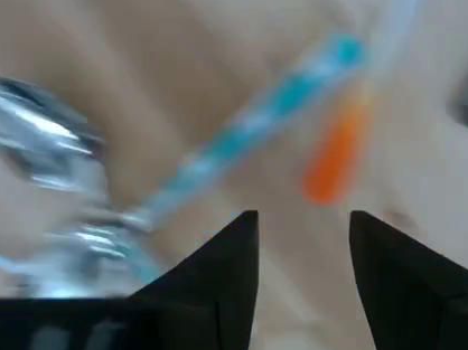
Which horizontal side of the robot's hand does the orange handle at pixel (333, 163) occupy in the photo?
right

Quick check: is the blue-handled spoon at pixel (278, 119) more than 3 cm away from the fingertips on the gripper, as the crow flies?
yes

